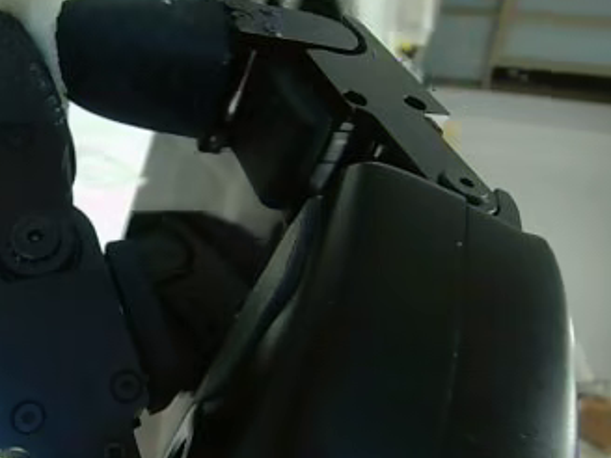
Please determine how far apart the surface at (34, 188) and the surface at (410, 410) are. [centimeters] 5.6 cm
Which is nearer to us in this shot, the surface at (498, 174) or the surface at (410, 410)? the surface at (410, 410)
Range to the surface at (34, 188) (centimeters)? 7.4 cm
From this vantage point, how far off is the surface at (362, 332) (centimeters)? 6.3 cm
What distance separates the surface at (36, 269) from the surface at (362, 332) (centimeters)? 4.2 cm
